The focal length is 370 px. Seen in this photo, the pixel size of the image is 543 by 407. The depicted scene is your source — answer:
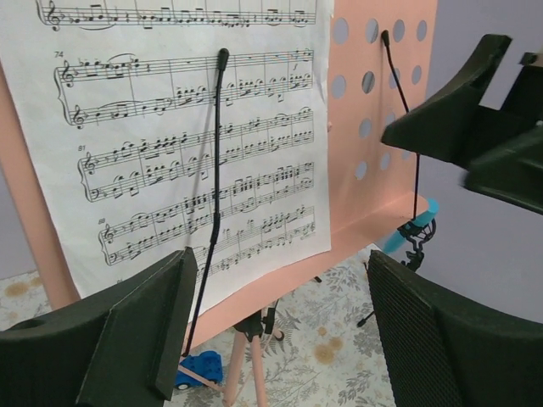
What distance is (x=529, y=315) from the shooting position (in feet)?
2.690

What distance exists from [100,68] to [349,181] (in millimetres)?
241

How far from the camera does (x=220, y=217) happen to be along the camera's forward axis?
0.867 ft

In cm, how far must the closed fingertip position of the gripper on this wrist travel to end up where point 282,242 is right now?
16.3

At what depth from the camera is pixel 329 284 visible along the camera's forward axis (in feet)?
3.018

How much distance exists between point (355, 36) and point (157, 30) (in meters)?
0.172

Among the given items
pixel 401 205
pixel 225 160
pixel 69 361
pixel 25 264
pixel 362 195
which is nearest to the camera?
pixel 69 361

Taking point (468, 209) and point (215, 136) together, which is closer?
point (215, 136)

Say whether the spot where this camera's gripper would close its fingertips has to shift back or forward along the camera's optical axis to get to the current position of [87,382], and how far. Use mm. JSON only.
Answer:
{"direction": "back", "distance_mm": 80}

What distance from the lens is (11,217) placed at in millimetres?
712

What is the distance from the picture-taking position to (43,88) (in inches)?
6.71

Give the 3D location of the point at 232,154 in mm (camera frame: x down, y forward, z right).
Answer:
(-34, 253, -27)

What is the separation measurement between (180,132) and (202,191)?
0.141 feet

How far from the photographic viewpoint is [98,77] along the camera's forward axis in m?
0.184

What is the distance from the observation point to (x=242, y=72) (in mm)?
239

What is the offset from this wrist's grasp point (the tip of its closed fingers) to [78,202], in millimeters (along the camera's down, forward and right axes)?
(-21, 46, -105)

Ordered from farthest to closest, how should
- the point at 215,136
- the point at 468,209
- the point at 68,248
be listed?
the point at 468,209
the point at 215,136
the point at 68,248

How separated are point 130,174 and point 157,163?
1.7 centimetres

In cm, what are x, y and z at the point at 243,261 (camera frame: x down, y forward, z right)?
(4.6, 29.0, -2.2)

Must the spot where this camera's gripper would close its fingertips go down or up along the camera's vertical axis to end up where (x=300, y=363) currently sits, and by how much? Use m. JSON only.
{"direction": "down", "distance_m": 0.305}

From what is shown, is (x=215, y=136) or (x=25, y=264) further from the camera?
(x=25, y=264)

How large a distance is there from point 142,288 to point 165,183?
13.6 cm

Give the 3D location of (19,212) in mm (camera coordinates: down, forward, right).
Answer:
(4, 182, -124)

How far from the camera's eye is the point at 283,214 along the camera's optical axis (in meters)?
0.302

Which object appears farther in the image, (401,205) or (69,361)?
(401,205)

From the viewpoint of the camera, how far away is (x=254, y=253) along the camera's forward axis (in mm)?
295

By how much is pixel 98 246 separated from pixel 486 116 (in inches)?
11.21
